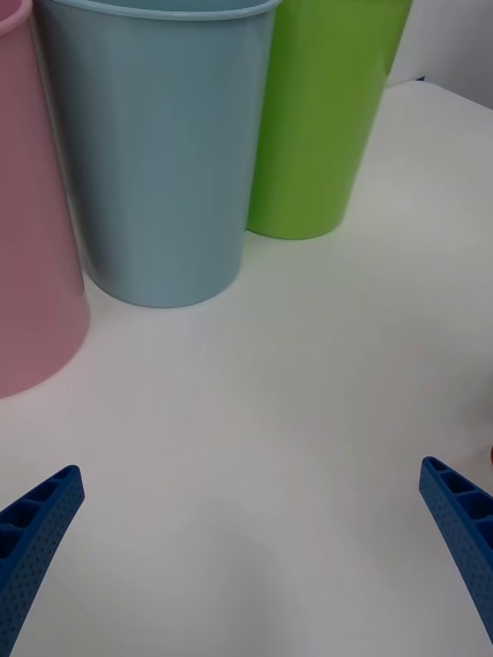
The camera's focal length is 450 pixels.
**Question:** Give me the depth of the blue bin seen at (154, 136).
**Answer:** 10.9 inches.

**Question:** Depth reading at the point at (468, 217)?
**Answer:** The camera is 21.2 inches from the point at (468, 217).

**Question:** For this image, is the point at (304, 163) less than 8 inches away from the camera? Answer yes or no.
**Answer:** No.

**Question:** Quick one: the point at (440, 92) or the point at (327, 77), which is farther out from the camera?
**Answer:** The point at (440, 92) is further.

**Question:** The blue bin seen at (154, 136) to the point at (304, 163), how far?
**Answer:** That's roughly 7.0 inches.

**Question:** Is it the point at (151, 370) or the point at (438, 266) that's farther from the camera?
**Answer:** That's the point at (438, 266).

